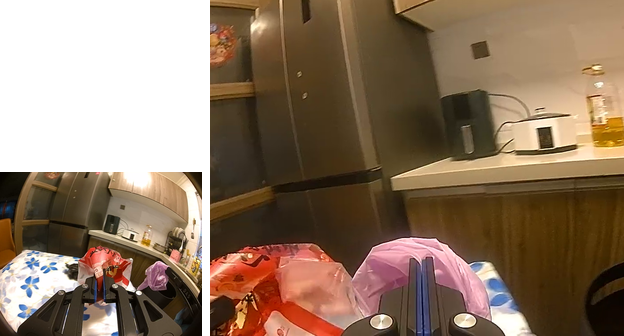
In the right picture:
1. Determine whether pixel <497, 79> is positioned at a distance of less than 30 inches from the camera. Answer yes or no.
no
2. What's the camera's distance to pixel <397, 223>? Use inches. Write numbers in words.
forty inches
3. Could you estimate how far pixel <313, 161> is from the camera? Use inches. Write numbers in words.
forty-one inches
